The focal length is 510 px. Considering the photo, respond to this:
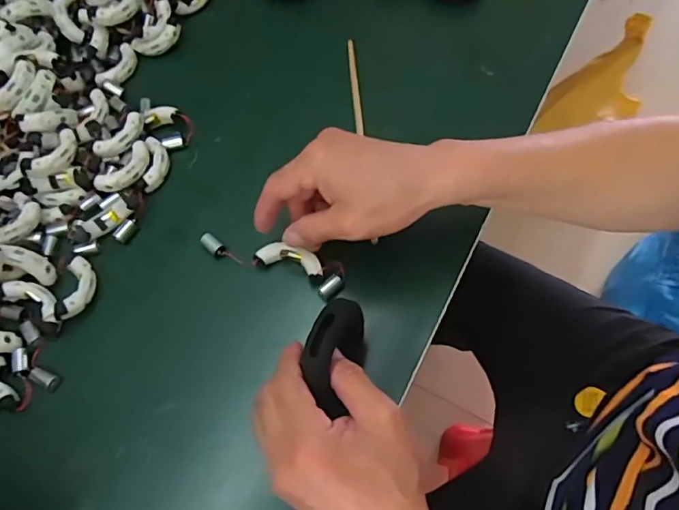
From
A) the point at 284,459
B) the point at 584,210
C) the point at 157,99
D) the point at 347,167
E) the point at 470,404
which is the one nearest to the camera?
the point at 284,459

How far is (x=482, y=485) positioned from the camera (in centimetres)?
53.9

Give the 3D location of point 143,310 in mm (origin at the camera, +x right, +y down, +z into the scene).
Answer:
(-161, 46, 418)

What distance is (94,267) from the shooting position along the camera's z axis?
0.428 metres

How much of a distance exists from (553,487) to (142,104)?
0.525 metres

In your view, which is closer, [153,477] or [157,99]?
[153,477]

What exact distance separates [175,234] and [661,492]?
0.402 metres

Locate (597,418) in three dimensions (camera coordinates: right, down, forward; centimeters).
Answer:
(25.2, 16.0, 49.9)

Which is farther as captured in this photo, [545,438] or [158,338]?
[545,438]

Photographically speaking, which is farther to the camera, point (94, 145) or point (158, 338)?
point (94, 145)

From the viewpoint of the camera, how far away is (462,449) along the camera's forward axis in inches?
37.72

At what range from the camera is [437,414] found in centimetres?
110.3

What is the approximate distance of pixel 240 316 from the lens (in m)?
0.413

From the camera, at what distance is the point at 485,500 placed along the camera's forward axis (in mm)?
533

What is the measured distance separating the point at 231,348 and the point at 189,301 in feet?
0.182

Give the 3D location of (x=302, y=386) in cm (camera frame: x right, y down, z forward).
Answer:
(-2.3, 8.0, 31.1)

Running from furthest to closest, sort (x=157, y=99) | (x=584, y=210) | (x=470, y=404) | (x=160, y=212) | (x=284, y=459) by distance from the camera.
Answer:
(x=470, y=404)
(x=157, y=99)
(x=160, y=212)
(x=584, y=210)
(x=284, y=459)

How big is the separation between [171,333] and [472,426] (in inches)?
32.34

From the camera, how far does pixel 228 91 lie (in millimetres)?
522

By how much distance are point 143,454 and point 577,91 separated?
1.264 m

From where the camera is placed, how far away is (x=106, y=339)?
0.409 meters

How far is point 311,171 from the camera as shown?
0.349m

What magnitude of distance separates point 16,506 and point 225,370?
166mm
